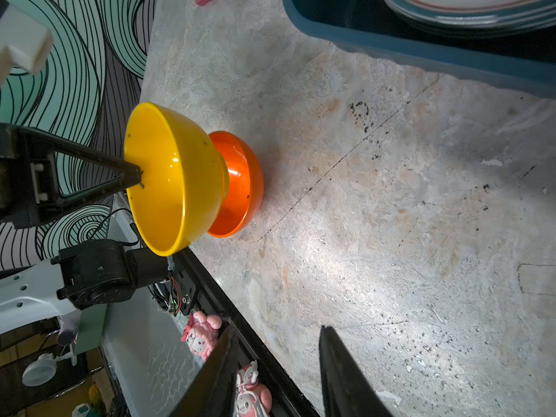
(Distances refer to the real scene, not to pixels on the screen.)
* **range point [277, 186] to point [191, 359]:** 0.33 metres
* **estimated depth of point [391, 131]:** 0.20 metres
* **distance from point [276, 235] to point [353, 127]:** 0.14 metres
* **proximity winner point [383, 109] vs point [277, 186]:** point [383, 109]
